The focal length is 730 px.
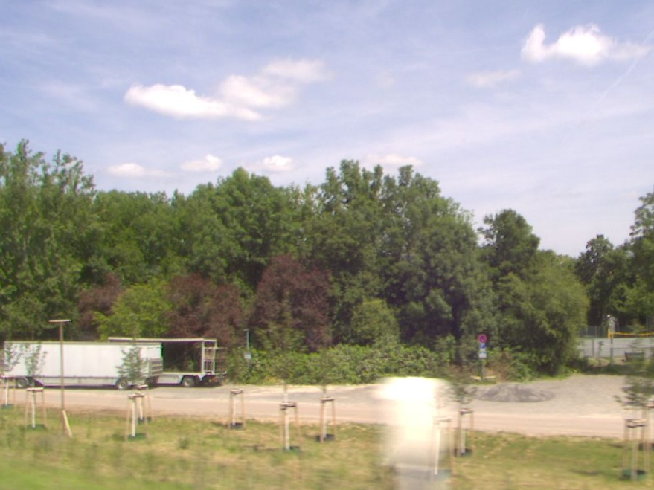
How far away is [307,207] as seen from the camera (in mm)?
79989

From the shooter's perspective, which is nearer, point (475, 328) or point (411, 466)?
point (411, 466)

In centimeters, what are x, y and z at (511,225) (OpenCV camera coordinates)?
(1616, -170, 6314)

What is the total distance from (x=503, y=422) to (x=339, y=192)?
36856 mm

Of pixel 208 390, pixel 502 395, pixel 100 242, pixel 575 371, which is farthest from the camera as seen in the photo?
pixel 100 242

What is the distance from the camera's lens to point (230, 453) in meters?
25.9

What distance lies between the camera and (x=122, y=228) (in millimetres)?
80157

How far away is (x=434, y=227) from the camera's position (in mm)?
60552

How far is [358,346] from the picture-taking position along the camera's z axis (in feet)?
192

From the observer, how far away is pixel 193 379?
183 feet

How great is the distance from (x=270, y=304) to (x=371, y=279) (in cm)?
873

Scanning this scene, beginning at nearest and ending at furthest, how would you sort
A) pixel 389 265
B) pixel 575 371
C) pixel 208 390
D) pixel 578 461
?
1. pixel 578 461
2. pixel 208 390
3. pixel 575 371
4. pixel 389 265

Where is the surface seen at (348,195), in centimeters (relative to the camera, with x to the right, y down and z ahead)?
(216, -440, 6939)

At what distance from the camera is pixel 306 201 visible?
80.4 metres

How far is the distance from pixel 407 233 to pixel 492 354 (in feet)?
48.9

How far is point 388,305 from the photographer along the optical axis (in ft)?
233

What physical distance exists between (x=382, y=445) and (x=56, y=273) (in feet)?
155

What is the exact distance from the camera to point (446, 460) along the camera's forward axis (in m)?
24.4

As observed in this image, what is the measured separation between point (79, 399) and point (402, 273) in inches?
1188

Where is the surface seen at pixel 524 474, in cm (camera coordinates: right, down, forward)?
(619, 691, 2182)

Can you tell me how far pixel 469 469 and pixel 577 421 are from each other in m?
14.4

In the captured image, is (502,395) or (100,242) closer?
(502,395)

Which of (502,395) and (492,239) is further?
(492,239)
